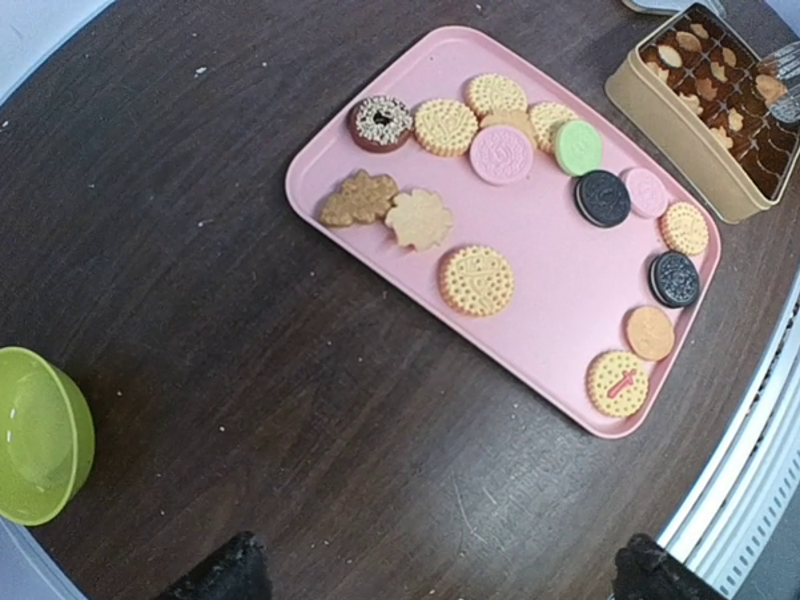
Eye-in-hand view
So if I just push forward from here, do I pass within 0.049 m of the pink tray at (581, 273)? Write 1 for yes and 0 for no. 0
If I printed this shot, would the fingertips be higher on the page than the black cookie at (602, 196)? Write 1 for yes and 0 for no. 0
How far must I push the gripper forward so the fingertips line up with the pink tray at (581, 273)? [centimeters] 24.2 cm
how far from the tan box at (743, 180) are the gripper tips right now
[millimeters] 375 mm
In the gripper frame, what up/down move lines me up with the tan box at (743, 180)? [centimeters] 7.9 cm up
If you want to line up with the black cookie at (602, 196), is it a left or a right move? right
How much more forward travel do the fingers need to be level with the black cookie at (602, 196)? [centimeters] 26.8 cm
